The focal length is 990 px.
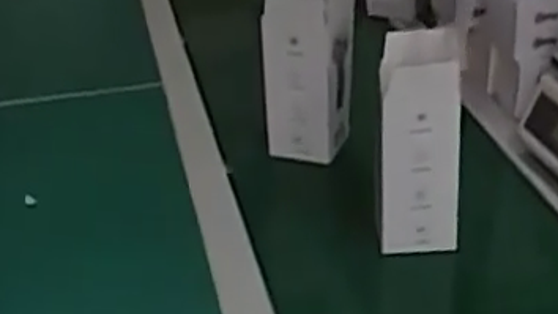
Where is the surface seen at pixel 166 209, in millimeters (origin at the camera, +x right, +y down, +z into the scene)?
(-118, 55, 1044)

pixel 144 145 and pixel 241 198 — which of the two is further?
pixel 241 198

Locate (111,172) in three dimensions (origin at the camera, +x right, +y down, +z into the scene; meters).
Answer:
(-0.175, 0.016, 1.038)

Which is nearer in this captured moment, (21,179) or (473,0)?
(21,179)

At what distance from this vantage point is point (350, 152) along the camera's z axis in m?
1.118

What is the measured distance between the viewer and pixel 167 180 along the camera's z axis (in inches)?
41.06

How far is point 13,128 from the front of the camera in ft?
3.760

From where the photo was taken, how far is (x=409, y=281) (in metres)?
1.076

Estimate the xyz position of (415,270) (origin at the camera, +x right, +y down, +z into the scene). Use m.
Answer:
(0.148, 0.123, 1.069)

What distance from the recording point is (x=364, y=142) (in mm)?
1113

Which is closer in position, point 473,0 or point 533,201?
point 533,201

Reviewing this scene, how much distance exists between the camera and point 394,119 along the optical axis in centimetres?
89.0

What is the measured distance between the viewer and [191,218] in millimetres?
1050

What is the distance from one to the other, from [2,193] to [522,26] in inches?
24.90

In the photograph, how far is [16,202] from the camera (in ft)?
3.392

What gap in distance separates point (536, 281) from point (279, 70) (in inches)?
13.64

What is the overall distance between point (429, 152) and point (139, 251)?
1.094 ft

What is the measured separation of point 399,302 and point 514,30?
367 millimetres

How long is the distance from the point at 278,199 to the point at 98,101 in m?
0.236

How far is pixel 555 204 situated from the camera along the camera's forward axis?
1012mm

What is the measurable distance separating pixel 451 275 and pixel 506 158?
0.144 m
